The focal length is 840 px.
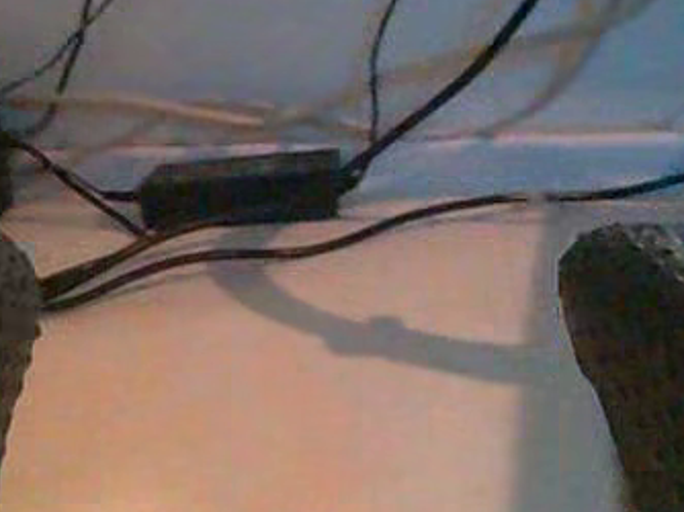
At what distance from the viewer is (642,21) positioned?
47.5cm

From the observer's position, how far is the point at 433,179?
21.03 inches

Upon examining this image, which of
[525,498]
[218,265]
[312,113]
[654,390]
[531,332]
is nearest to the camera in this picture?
[654,390]

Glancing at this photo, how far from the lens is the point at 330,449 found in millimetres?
303

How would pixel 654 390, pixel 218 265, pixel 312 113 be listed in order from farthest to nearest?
pixel 312 113
pixel 218 265
pixel 654 390

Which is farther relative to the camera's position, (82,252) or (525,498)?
(82,252)

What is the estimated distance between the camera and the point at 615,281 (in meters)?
0.095

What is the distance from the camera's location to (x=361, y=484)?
0.930 feet

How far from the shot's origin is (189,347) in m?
0.383

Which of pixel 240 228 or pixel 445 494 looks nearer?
pixel 445 494

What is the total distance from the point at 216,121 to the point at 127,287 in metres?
0.155

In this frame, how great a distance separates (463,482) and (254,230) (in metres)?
0.261

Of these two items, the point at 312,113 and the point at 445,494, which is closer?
the point at 445,494

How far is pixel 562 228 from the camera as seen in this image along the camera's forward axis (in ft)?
1.557

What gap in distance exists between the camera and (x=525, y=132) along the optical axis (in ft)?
1.719

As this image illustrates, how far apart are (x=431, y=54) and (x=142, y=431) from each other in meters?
0.294

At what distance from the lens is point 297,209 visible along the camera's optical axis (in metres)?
0.516

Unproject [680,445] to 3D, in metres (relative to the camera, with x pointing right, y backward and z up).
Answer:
(0.032, -0.083, -0.018)

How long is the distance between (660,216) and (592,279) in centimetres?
40.5

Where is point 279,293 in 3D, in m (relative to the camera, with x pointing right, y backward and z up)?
(-0.032, -0.429, -0.019)

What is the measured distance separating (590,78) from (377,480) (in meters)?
0.308

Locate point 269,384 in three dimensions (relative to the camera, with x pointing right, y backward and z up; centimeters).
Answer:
(-3.1, -34.9, -5.3)

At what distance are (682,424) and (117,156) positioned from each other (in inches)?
21.53
